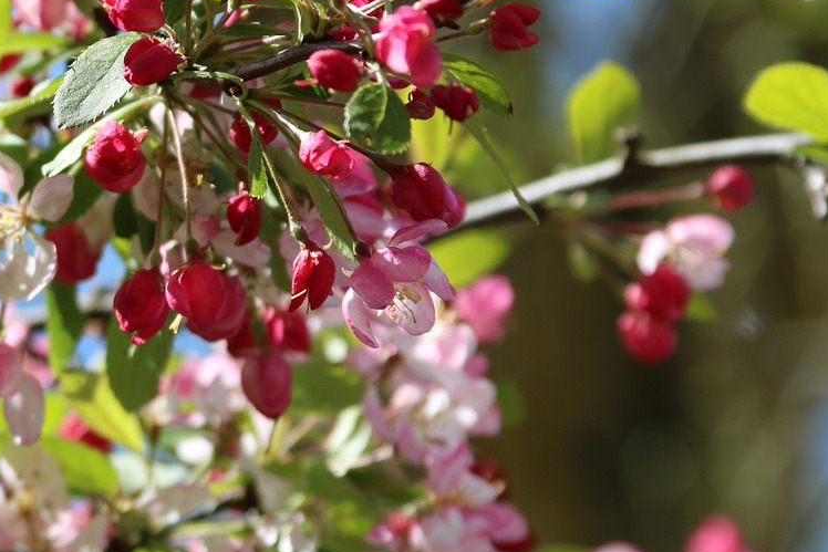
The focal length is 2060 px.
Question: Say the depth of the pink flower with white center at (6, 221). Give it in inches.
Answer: 19.5 inches

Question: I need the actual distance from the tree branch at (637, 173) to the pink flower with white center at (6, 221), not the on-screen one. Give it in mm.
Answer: 211 millimeters

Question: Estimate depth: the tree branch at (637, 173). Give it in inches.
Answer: 23.9 inches

